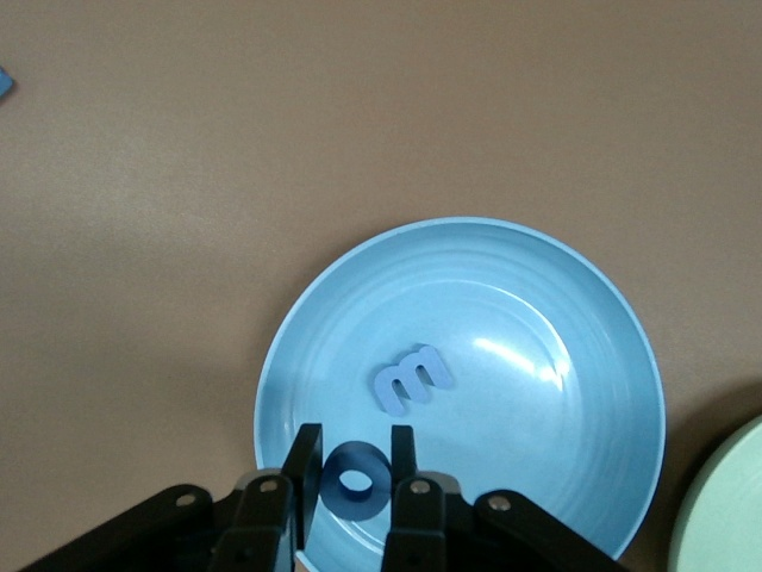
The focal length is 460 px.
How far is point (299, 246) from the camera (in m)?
0.239
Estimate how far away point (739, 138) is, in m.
0.254
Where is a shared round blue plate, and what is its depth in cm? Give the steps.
Pixel: (543, 408)
Opposite edges: (285, 319), (664, 415)
Apparent size = sqrt((664 - 285)**2 + (415 - 319)**2) = 391 px
True size ~ 18.4 cm
Depth = focal length * true size / apparent size = 460 * 18.4 / 391 = 21.6 cm
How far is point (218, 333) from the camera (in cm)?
23.6
